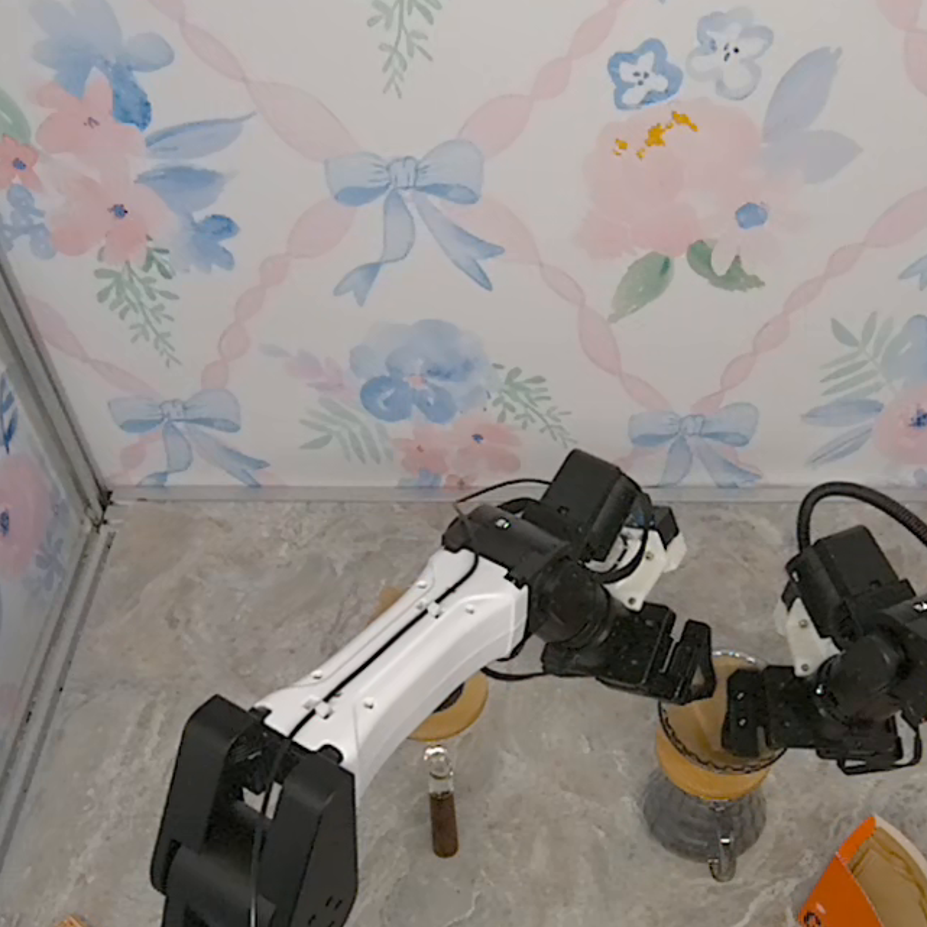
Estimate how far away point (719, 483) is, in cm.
128.5
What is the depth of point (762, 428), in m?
1.226
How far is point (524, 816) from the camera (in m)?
0.987
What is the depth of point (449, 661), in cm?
60.7
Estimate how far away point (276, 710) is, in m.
0.553
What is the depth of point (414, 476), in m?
1.270
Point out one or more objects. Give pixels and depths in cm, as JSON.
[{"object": "orange coffee filter pack", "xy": [881, 916], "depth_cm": 86.5}]
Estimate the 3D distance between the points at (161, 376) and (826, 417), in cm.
72.9
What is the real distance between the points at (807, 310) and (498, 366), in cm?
32.8
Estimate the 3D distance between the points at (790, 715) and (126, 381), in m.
0.790
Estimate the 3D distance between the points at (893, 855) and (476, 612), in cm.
43.7
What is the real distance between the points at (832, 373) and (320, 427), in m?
0.570
